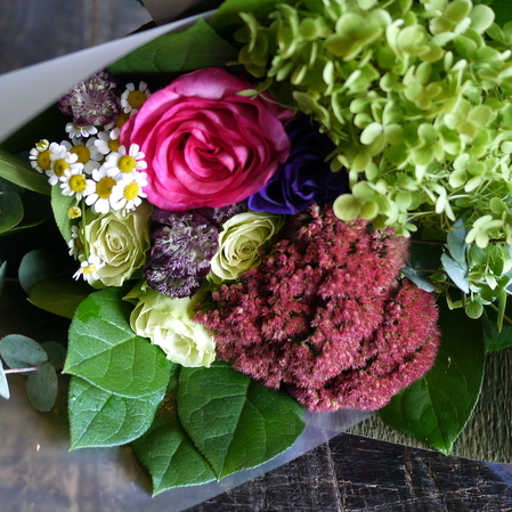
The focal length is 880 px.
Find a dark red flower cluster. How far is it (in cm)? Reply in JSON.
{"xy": [327, 316], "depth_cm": 38.1}
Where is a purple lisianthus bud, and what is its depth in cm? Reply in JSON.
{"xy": [301, 175], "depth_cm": 38.0}
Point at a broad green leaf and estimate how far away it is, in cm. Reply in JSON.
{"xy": [111, 374], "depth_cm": 39.5}
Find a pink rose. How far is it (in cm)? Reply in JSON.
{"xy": [206, 141], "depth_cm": 37.3}
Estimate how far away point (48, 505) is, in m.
0.385
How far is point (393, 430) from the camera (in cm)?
42.8
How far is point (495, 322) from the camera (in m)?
0.417
